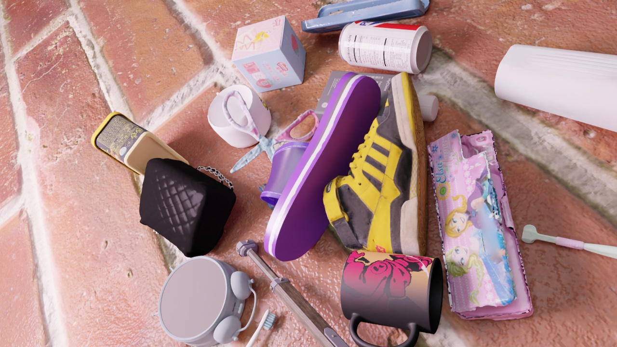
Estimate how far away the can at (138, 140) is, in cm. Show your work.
Endpoints: (109, 113), (188, 163)
Actual span ≈ 16.0 cm
Span in pixels = √((188 − 109)² + (163 − 113)²) = 93 px
Focal length ≈ 440 px
Distance = focal length × actual span ÷ span in pixels = 440 × 16.0 ÷ 93 = 75.7 cm
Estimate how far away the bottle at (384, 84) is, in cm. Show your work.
Endpoints: (317, 103), (438, 105)
Actual span ≈ 18.2 cm
Span in pixels = √((438 − 317)² + (105 − 103)²) = 121 px
Distance = focal length × actual span ÷ span in pixels = 440 × 18.2 ÷ 121 = 66.2 cm
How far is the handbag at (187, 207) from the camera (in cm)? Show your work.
Endpoints: (142, 186), (223, 229)
Actual span ≈ 14.8 cm
Span in pixels = √((223 − 142)² + (229 − 186)²) = 92 px
Distance = focal length × actual span ÷ span in pixels = 440 × 14.8 ÷ 92 = 70.8 cm
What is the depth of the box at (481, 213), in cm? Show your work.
Endpoints: (453, 130), (495, 320)
Actual span ≈ 22.7 cm
Span in pixels = √((495 − 453)² + (320 − 130)²) = 195 px
Distance = focal length × actual span ÷ span in pixels = 440 × 22.7 ÷ 195 = 51.2 cm
